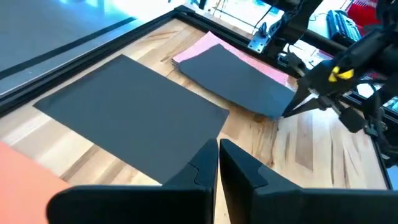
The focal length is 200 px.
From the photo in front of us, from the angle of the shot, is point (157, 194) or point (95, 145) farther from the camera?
point (95, 145)

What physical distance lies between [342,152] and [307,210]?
0.56 m

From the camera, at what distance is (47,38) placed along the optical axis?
1623 millimetres

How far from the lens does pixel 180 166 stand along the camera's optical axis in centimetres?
34.7

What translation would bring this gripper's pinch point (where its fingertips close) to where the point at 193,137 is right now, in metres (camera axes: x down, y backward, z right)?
(0.027, -0.286, -0.025)

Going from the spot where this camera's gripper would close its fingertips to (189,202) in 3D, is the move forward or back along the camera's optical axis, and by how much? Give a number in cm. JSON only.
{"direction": "back", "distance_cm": 7.6}

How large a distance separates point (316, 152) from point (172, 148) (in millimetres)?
335

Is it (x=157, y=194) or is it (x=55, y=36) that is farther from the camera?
(x=55, y=36)

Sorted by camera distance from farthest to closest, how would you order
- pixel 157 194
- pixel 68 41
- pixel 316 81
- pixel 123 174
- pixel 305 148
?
pixel 68 41
pixel 305 148
pixel 316 81
pixel 123 174
pixel 157 194

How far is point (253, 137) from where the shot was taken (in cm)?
44.1

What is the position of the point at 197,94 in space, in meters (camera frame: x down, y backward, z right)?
(-0.047, -0.482, -0.010)

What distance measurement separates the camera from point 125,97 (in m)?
0.41

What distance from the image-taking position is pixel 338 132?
537 millimetres

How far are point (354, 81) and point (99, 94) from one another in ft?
1.51

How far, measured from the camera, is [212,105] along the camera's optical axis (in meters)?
0.47

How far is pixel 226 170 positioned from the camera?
0.279ft

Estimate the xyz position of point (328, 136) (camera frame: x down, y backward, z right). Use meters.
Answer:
(0.058, -0.515, 0.329)

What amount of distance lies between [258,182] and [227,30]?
73.6cm

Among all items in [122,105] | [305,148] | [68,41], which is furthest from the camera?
[68,41]

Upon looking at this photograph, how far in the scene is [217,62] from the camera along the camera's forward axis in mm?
591

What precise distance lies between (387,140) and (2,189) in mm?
911

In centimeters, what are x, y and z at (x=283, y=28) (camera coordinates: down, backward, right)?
(-25.4, -59.6, 24.5)

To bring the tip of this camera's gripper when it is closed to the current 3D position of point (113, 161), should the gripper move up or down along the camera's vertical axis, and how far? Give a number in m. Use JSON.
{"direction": "down", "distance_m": 0.057}

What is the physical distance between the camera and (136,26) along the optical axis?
22.65 inches

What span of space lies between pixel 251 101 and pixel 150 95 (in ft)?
0.83

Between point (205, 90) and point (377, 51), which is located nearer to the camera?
point (377, 51)

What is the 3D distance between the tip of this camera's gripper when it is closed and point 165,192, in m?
0.08
